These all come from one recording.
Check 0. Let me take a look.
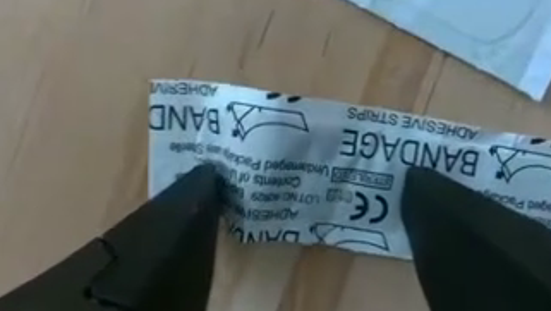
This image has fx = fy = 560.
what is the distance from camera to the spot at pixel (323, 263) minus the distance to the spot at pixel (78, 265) ~1.9 inches
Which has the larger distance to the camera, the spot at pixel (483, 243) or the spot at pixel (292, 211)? the spot at pixel (292, 211)
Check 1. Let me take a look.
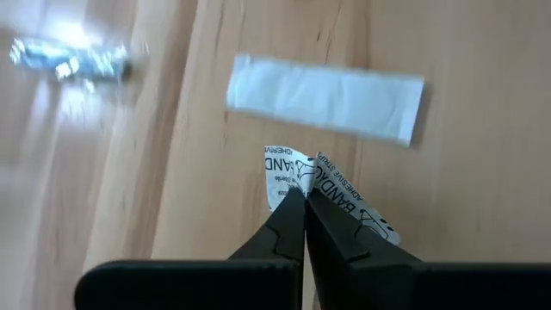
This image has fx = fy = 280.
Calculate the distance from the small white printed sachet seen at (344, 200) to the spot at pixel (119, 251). ~5.0 inches
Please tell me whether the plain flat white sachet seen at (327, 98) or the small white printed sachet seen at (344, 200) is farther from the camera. the plain flat white sachet
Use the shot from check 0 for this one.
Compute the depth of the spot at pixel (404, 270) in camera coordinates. ~4.6 inches
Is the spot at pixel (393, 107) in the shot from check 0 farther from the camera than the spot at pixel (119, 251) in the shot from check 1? no
